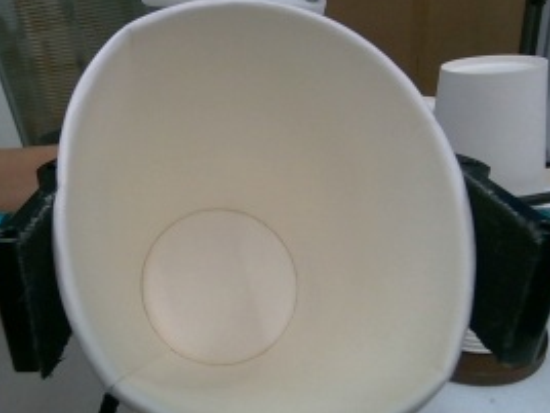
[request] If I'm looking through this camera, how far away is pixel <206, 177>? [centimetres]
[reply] 12.8 cm
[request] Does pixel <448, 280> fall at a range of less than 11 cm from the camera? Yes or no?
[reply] yes
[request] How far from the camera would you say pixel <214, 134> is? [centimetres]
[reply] 11.6 cm
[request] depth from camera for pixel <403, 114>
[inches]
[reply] 4.0 in
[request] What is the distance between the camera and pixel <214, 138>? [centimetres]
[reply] 11.8 cm
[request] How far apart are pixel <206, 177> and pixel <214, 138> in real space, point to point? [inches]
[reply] 0.6 in
